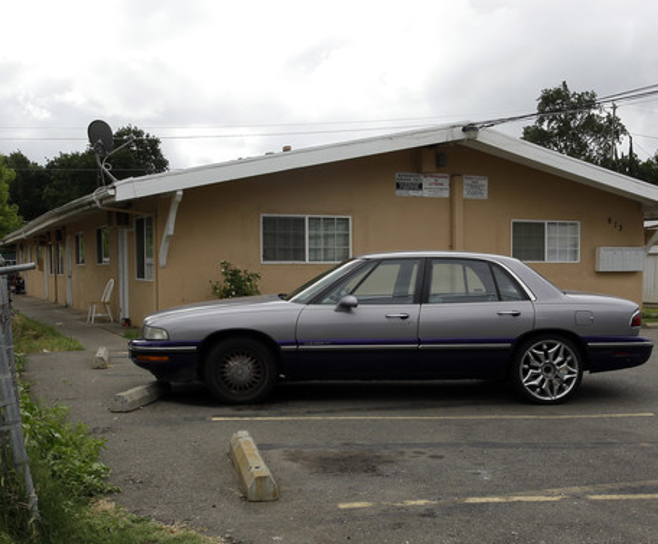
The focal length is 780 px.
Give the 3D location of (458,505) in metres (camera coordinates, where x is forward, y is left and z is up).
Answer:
(4.76, -0.78, -1.41)

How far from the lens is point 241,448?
5462 millimetres

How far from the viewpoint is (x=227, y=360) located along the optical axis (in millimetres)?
7622

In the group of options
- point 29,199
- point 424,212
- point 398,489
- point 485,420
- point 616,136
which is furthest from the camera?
point 29,199

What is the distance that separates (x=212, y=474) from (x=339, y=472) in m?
0.87

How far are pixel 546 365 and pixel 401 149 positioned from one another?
7.60 metres

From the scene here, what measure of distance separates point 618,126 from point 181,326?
171ft

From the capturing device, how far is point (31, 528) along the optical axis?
385 centimetres

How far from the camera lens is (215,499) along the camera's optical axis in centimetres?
487

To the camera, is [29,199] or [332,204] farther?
[29,199]

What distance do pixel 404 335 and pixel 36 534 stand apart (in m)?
4.31

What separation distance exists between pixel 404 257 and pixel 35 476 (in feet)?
15.3

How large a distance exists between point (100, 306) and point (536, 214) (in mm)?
9917

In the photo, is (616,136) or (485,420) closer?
(485,420)

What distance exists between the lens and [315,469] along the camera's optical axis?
218 inches

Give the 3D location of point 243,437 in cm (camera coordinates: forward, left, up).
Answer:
(572, 62, -120)

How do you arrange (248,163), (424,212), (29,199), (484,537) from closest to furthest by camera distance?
(484,537) → (248,163) → (424,212) → (29,199)

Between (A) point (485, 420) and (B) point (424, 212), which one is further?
(B) point (424, 212)

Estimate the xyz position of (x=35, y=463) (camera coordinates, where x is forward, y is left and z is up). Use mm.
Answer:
(4093, 1509, -985)

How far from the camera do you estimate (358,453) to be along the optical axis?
5.97 m

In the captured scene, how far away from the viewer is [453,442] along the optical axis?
20.7 feet

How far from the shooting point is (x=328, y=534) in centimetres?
430

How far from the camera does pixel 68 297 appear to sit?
78.3ft
